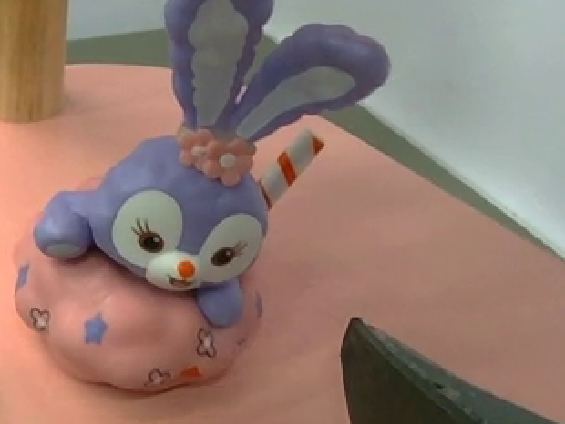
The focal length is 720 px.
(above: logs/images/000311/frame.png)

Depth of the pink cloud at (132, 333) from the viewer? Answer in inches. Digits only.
5.3

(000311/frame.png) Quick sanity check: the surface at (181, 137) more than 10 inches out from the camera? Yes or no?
No

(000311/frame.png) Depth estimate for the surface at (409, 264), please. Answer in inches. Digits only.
8.4

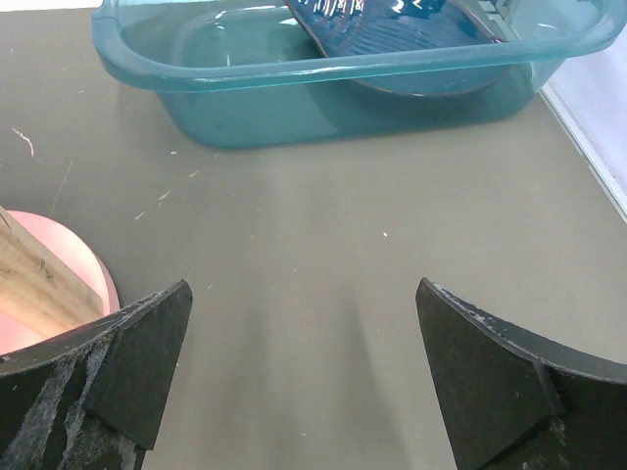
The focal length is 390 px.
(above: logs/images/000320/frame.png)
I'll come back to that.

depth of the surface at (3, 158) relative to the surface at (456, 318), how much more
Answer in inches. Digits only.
7.0

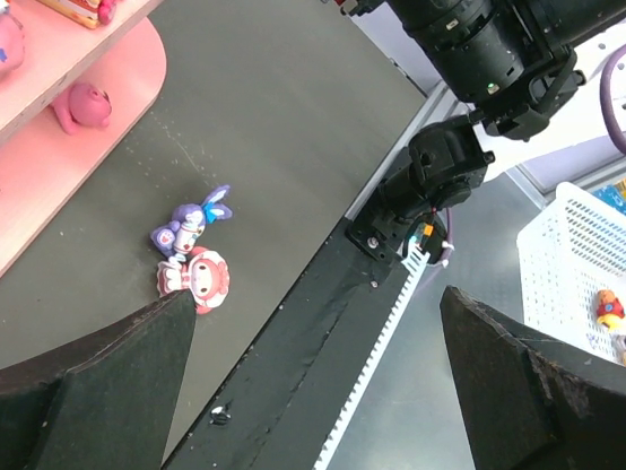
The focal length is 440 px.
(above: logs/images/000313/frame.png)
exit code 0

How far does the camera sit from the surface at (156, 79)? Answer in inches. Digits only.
17.6

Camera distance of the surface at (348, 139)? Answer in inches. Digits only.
23.7

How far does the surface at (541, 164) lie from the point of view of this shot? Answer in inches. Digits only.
30.6

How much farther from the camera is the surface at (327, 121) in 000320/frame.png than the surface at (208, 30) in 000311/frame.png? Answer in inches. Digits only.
6.7

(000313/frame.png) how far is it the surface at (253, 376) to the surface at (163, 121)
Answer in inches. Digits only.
11.0

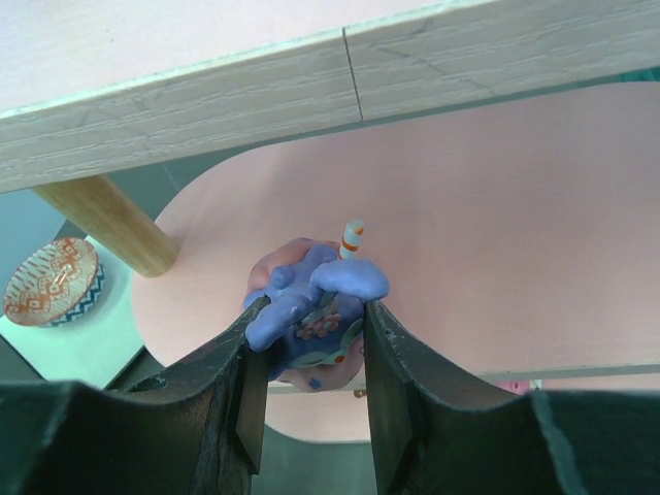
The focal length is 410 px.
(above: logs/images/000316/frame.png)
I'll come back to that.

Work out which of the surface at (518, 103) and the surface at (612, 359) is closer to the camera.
surface at (612, 359)

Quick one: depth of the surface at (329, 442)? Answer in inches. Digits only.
13.4

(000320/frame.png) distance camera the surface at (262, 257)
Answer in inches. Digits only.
9.8

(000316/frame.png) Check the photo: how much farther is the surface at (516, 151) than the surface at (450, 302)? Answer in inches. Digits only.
1.6

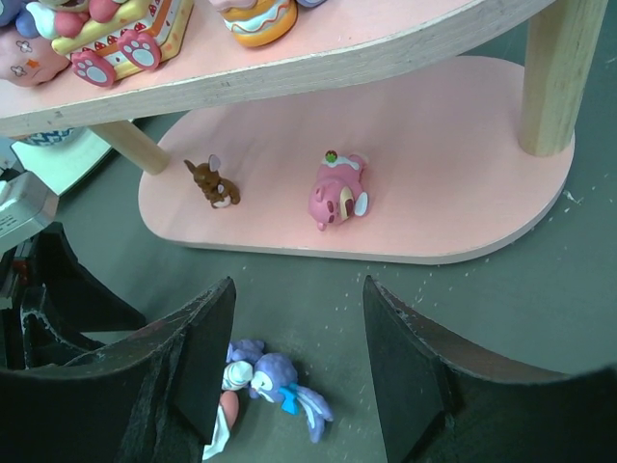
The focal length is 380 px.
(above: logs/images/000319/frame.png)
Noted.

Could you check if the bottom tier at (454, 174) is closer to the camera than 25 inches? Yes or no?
Yes

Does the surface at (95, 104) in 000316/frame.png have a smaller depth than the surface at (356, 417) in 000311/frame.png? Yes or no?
Yes

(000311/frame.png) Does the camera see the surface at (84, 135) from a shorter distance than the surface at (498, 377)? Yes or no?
No

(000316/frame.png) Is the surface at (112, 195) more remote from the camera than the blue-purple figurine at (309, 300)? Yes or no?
Yes

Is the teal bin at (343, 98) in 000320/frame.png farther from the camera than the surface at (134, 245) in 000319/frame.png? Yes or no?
No

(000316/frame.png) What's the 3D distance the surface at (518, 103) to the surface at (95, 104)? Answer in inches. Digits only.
10.5

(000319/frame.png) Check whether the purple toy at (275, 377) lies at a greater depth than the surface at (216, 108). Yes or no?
No

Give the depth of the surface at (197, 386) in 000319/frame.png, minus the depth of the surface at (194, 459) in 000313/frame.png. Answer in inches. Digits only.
-10.5

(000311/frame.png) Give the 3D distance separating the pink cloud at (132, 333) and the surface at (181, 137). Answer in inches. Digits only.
1.6

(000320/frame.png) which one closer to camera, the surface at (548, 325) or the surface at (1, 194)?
surface at (548, 325)

